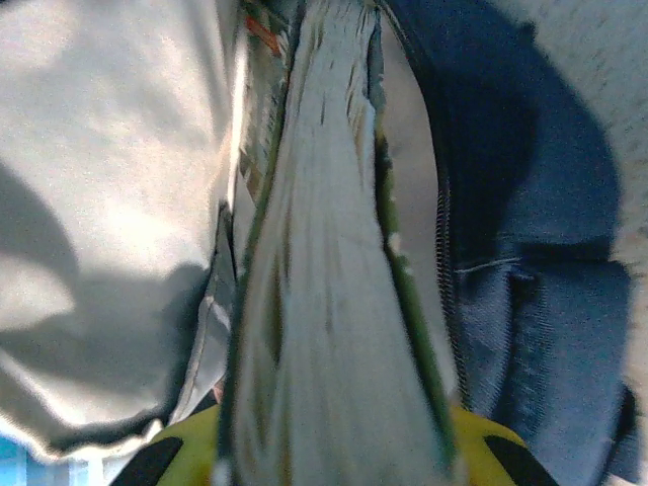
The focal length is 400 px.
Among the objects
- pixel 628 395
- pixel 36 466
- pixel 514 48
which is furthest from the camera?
pixel 36 466

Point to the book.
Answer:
(324, 304)

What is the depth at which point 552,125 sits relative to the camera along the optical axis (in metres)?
0.153

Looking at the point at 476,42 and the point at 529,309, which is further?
the point at 476,42

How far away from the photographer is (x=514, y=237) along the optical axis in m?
0.151

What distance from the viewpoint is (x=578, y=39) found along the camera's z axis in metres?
0.149

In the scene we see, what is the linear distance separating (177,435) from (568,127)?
0.164 m

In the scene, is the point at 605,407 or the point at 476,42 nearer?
the point at 605,407

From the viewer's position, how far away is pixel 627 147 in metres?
0.136

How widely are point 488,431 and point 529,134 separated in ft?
0.431

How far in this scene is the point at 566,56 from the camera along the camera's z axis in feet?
0.503

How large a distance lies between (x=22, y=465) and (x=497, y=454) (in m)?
0.756

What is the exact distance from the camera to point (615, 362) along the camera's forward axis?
13.8 cm

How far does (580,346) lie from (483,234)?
52 millimetres

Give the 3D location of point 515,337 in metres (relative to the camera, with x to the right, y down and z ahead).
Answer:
(0.070, 0.033, 0.145)

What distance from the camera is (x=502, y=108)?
0.534ft

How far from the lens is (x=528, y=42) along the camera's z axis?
166 millimetres

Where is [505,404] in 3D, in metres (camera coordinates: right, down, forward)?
(0.065, 0.057, 0.142)
